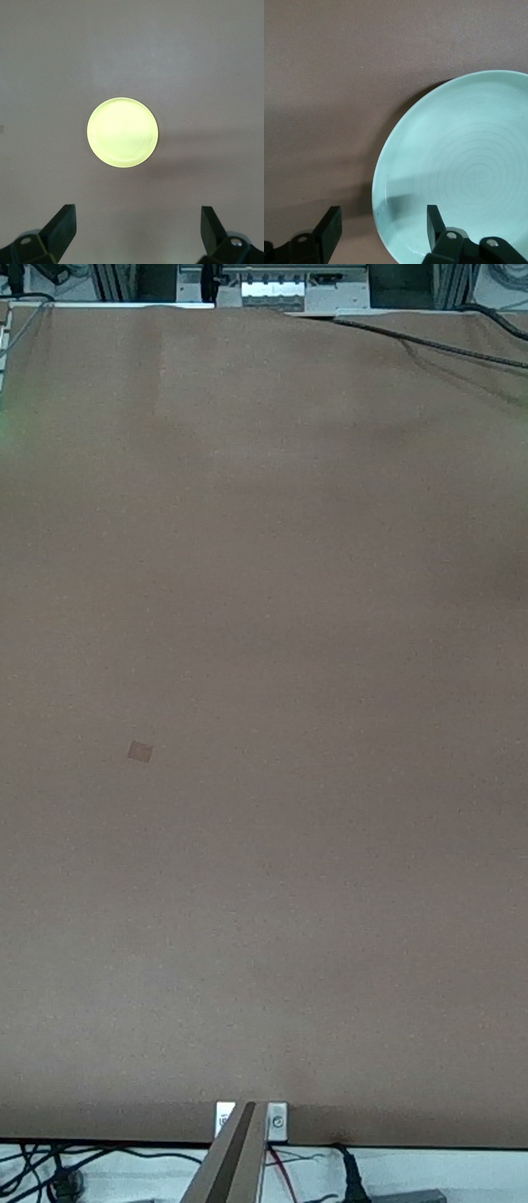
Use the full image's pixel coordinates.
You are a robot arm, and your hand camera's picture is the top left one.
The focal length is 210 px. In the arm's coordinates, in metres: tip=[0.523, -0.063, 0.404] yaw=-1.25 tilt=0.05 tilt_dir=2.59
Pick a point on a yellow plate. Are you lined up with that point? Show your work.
Yellow plate: at (121, 132)
Where the gripper would land: (155, 132)
Offset right in the image ≈ -0.089 m
Offset up in the image ≈ -0.001 m
Image right, in the arm's axes = (cos(yaw), sin(yaw)) = (cos(-1.25), sin(-1.25)) = (0.315, -0.949)
Image up, in the arm's axes = (-sin(yaw), cos(yaw)) = (0.949, 0.315)
Move = offset right × image right + offset up × image up = -0.089 × (0.315, -0.949) + (-0.001) × (0.949, 0.315) = (-0.029, 0.084) m
Target = tip + move = (0.523, -0.063) + (-0.029, 0.084) = (0.494, 0.021) m
Distance to move = √((-0.029)² + 0.084²) = 0.089 m
Lined up (within 0.02 m)? 0.089 ≥ 0.02, so no
